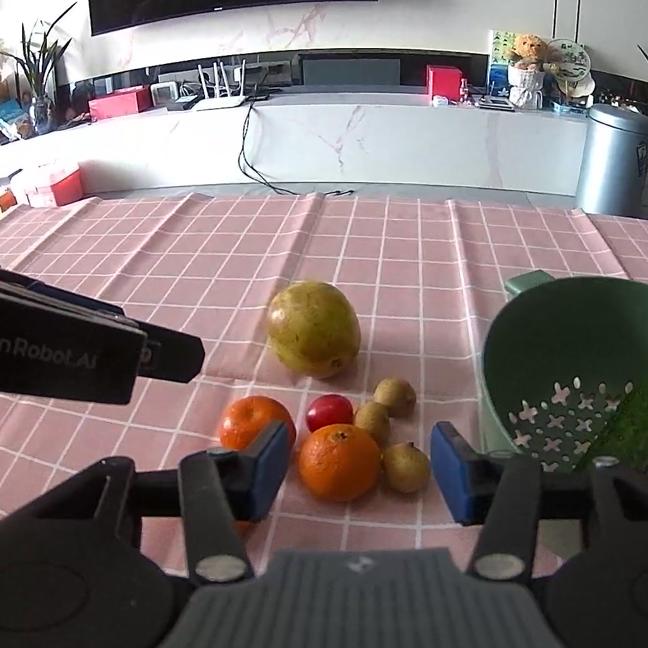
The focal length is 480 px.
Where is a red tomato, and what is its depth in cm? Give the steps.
Position in the image: (329, 411)
Endpoints: (305, 416), (352, 406)
Apparent size = sqrt((352 - 305)**2 + (416 - 406)**2) = 48 px
True size ~ 2.9 cm
Distance from the camera = focal length * true size / apparent size = 480 * 2.9 / 48 = 29.0 cm
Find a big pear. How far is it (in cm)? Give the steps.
Position in the image: (312, 328)
Endpoints: (313, 281), (313, 377)
Apparent size = 377 - 281 = 96 px
True size ~ 6.2 cm
Distance from the camera = focal length * true size / apparent size = 480 * 6.2 / 96 = 31.0 cm
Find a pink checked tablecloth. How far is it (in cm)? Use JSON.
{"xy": [116, 246], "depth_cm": 49.8}
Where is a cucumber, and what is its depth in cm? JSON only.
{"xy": [631, 420], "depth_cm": 23.7}
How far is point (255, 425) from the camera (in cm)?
24.8
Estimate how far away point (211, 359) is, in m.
0.336
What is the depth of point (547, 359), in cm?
29.1
